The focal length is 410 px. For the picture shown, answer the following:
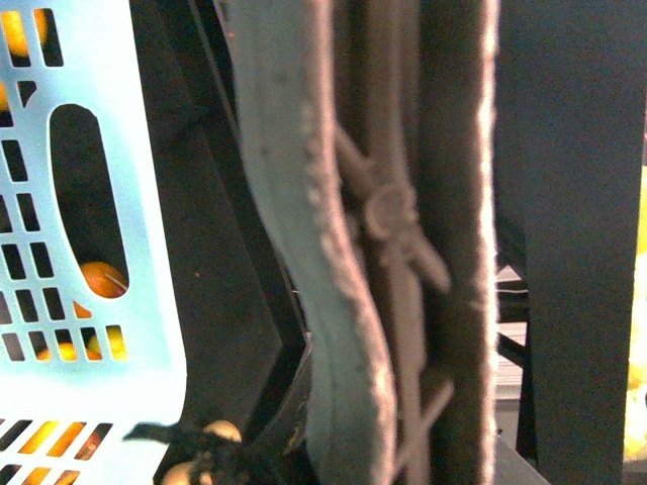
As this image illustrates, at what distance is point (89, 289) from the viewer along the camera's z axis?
22.8 cm

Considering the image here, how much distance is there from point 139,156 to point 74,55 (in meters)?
0.051

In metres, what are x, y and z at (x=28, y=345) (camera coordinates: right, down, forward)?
(-0.167, 0.055, 0.227)

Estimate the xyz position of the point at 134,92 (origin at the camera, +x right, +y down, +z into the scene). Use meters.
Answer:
(-0.091, -0.075, 0.193)

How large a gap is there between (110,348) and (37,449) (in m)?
0.066

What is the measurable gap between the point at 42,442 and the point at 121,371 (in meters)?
0.055

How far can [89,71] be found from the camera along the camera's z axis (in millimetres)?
186

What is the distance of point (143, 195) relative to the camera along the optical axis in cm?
20.9

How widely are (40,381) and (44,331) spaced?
2.9cm

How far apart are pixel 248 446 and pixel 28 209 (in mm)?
207

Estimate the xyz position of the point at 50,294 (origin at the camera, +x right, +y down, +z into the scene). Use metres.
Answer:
(-0.155, 0.026, 0.227)

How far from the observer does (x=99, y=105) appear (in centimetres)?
19.1

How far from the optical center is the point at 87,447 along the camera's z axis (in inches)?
8.91

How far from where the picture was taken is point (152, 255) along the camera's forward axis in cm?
22.1

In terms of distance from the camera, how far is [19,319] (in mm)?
224

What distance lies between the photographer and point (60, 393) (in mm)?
235

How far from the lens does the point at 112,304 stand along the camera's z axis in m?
0.228

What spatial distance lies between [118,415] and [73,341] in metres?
0.052
